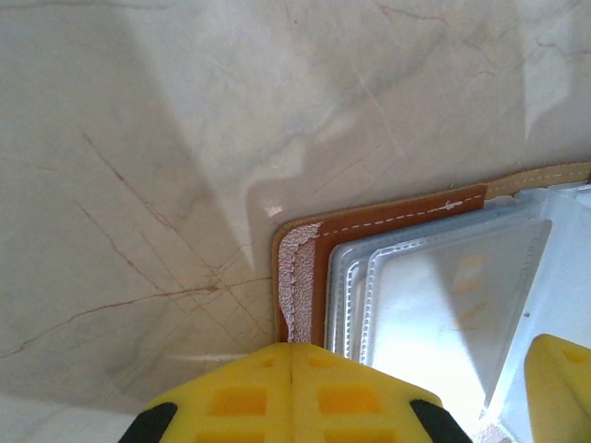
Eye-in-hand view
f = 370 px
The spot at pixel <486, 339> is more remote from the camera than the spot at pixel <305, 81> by 0.062m.
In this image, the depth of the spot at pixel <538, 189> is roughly 0.109m.
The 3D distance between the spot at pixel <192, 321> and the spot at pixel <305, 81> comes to 0.054m.
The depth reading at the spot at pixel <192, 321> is 0.079m.
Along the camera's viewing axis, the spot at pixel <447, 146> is 0.089m out.
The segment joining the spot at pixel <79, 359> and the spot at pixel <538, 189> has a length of 0.126m.
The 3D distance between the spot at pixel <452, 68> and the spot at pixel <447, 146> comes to 0.018m.
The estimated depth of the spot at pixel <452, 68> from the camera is 0.079m.
